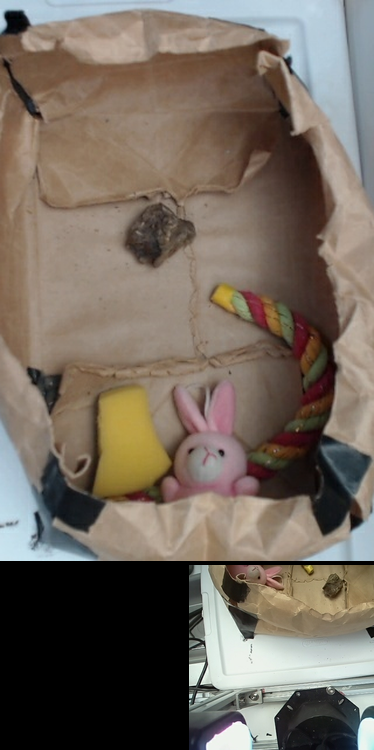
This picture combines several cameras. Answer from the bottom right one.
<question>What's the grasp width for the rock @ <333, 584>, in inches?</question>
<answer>I'd estimate 1.1 in.</answer>
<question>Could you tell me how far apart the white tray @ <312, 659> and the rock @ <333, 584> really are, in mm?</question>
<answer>That's roughly 135 mm.</answer>
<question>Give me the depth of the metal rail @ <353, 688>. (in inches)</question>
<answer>It's about 10.7 in away.</answer>
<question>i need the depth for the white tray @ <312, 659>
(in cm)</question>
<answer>It's about 27.9 cm away.</answer>
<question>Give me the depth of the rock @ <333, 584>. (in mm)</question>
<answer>The camera is 256 mm from the rock @ <333, 584>.</answer>
